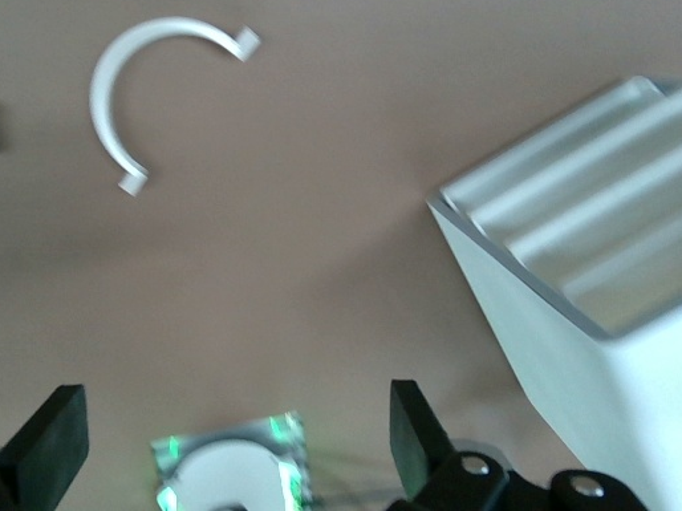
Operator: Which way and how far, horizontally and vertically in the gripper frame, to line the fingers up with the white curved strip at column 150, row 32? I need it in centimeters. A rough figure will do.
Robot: 10 centimeters left, 19 centimeters up
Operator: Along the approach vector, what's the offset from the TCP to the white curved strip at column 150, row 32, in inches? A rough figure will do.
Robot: approx. 13 inches
